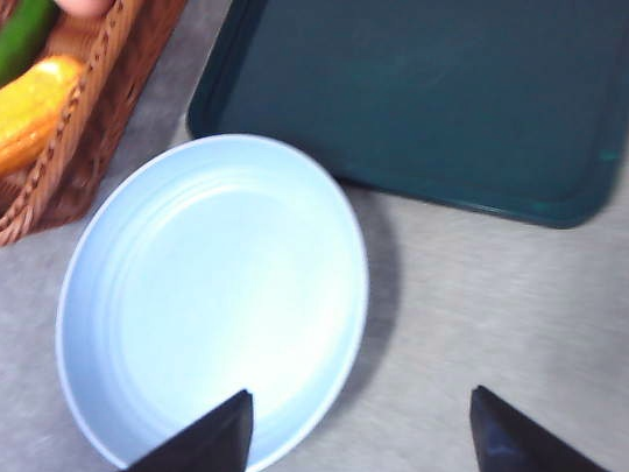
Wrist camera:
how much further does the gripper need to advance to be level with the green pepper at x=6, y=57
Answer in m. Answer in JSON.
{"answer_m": 0.301}

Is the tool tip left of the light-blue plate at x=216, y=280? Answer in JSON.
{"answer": false}

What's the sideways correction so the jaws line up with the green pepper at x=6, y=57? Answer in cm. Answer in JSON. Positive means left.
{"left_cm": 25.2}

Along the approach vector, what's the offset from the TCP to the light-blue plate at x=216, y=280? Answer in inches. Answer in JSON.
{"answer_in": 7.9}

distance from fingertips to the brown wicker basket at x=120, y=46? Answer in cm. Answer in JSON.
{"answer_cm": 29.1}

